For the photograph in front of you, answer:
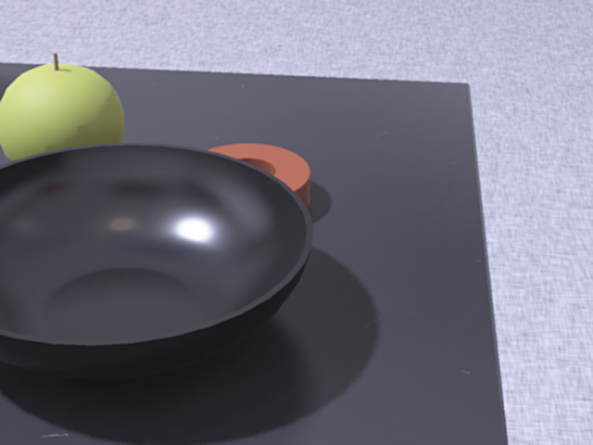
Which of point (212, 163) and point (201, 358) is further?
point (212, 163)

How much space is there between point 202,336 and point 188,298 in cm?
9.6

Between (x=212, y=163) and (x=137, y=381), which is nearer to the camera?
(x=137, y=381)

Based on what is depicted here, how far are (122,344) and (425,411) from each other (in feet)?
0.441

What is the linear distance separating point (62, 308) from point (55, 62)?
0.160 metres

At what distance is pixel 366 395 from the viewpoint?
1.721 ft

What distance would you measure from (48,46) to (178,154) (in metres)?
2.608

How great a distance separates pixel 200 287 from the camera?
59.0cm

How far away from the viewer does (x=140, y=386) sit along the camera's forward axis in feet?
1.733

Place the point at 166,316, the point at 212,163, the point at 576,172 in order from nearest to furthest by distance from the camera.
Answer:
the point at 166,316 → the point at 212,163 → the point at 576,172

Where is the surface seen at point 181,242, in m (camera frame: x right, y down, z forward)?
(-0.059, 0.010, 0.618)

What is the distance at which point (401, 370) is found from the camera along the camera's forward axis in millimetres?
541

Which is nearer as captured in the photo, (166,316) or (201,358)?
(201,358)

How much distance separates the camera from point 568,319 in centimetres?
206.5

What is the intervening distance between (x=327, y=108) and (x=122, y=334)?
283 mm

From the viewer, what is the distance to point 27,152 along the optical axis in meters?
0.657

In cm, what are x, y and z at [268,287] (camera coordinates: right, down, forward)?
(-1.3, 3.1, 56.6)

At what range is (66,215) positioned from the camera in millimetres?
621

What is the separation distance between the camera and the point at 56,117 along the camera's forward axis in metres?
0.649

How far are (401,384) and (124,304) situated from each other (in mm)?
140

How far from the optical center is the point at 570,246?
228.0 cm

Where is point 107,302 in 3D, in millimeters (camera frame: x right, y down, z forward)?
(-91, 38, 578)

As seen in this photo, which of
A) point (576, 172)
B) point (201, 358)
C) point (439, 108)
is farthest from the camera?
point (576, 172)
